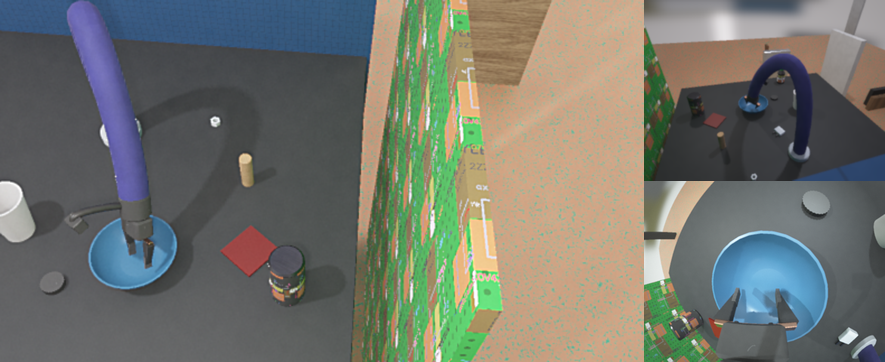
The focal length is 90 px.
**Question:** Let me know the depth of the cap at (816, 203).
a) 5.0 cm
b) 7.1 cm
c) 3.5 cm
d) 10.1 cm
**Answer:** d) 10.1 cm

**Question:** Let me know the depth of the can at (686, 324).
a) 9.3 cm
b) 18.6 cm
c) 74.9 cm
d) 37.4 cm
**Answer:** b) 18.6 cm

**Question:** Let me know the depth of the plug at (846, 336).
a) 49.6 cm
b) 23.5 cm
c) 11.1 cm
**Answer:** c) 11.1 cm

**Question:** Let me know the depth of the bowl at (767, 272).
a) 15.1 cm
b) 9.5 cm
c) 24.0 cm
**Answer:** a) 15.1 cm

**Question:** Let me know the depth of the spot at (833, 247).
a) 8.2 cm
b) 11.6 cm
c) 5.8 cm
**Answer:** b) 11.6 cm

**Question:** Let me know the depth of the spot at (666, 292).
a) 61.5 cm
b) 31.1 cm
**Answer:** b) 31.1 cm

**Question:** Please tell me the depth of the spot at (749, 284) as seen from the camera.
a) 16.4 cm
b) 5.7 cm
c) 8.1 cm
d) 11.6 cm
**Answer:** a) 16.4 cm

